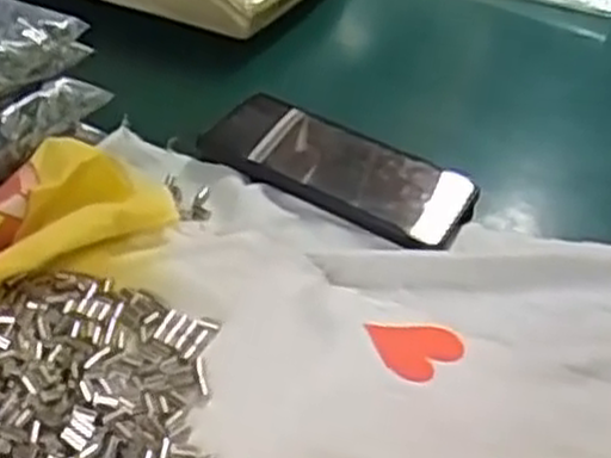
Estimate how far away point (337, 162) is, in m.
0.569
